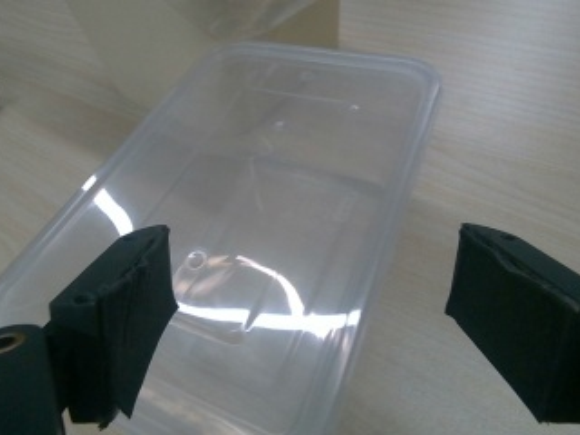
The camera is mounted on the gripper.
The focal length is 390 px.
> is the camera less than 5.5cm away from point (528, 332)
Write 1 for yes and 0 for no.
0
> Estimate the camera's range to point (251, 176). Measure in centimeters.
23cm
> depth of point (559, 290)
Measure in centimeters.
7cm
> For this image, determine the depth of point (171, 207). Measure in centimeters.
23cm
> Estimate the true distance between point (528, 332) and point (251, 176). Measure in centimeters.
18cm
> Please report the distance between the lens and point (73, 48). Measure in centimeters.
36cm
> Judging by depth only, is point (309, 390) nearer to the viewer than point (212, 269)? Write 1 for yes and 0 for no.
1
